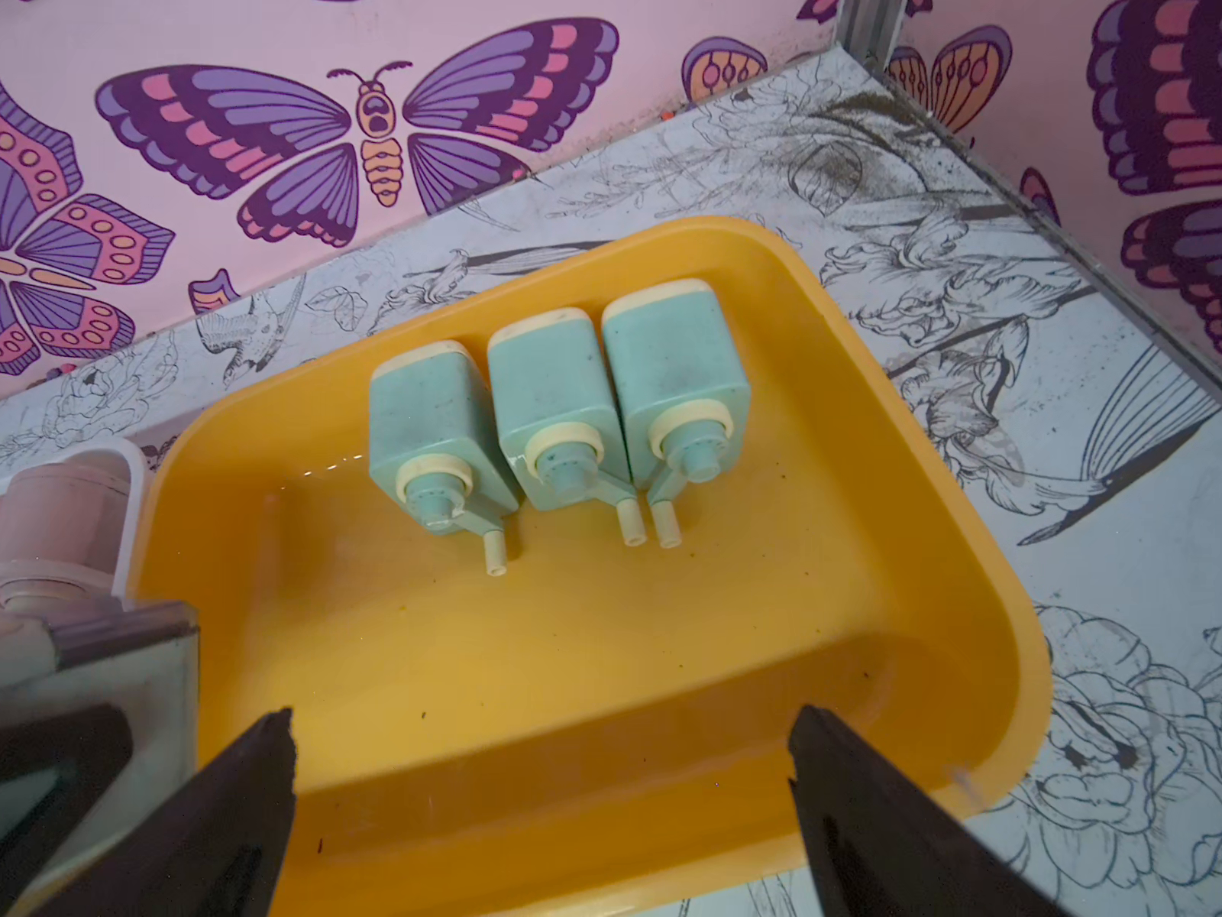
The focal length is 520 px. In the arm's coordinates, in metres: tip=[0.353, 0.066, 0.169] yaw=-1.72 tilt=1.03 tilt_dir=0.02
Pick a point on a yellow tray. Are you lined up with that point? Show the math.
Yellow tray: at (542, 724)
Going straight down, the gripper lands at: (639, 768)
Error right in the picture ≈ -0.045 m
Error up in the picture ≈ 0.017 m
Picture right, in the arm's axes = (cos(yaw), sin(yaw)) = (cos(-1.72), sin(-1.72)) = (-0.149, -0.989)
Picture up, in the arm's axes = (-sin(yaw), cos(yaw)) = (0.989, -0.149)
Move = error right × picture right + error up × picture up = -0.045 × (-0.149, -0.989) + 0.017 × (0.989, -0.149) = (0.024, 0.042) m
Target = tip + move = (0.353, 0.066) + (0.024, 0.042) = (0.377, 0.108) m
Distance to move = √(0.024² + 0.042²) = 0.048 m
Lined up (within 0.02 m)? 0.048 ≥ 0.02, so no
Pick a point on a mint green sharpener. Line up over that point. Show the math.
Mint green sharpener: at (557, 418)
Going straight down, the gripper lands at: (639, 768)
Error right in the picture ≈ -0.016 m
Error up in the picture ≈ 0.119 m
Picture right, in the arm's axes = (cos(yaw), sin(yaw)) = (cos(-1.72), sin(-1.72)) = (-0.149, -0.989)
Picture up, in the arm's axes = (-sin(yaw), cos(yaw)) = (0.989, -0.149)
Move = error right × picture right + error up × picture up = -0.016 × (-0.149, -0.989) + 0.119 × (0.989, -0.149) = (0.120, -0.002) m
Target = tip + move = (0.353, 0.066) + (0.120, -0.002) = (0.473, 0.064) m
Distance to move = √(0.120² + (-0.002)²) = 0.120 m
Lined up already (within 0.02 m)? 0.120 ≥ 0.02, so no
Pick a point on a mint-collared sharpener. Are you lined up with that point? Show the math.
Mint-collared sharpener: at (680, 377)
Going straight down, the gripper lands at: (639, 768)
Error right in the picture ≈ 0.036 m
Error up in the picture ≈ 0.130 m
Picture right, in the arm's axes = (cos(yaw), sin(yaw)) = (cos(-1.72), sin(-1.72)) = (-0.149, -0.989)
Picture up, in the arm's axes = (-sin(yaw), cos(yaw)) = (0.989, -0.149)
Move = error right × picture right + error up × picture up = 0.036 × (-0.149, -0.989) + 0.130 × (0.989, -0.149) = (0.123, -0.055) m
Target = tip + move = (0.353, 0.066) + (0.123, -0.055) = (0.476, 0.011) m
Distance to move = √(0.123² + (-0.055)²) = 0.135 m
Lined up (within 0.02 m)? 0.135 ≥ 0.02, so no
